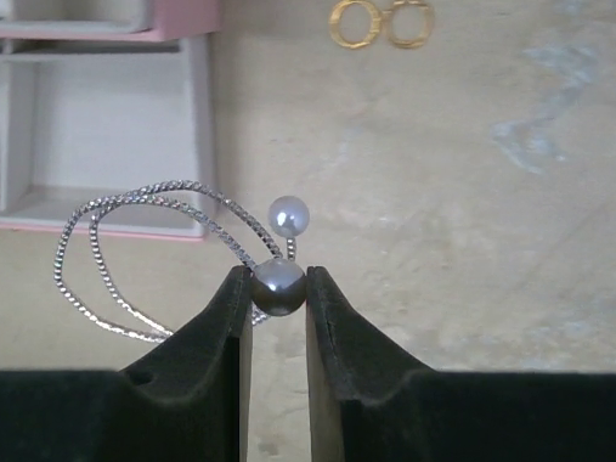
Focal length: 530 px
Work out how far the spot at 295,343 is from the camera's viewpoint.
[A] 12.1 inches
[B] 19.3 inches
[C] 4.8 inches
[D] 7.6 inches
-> A
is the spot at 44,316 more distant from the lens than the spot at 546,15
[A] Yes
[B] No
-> A
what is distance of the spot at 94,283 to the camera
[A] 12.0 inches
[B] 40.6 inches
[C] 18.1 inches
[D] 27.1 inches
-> A
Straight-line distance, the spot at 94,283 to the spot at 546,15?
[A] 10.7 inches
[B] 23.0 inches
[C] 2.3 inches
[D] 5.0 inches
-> A
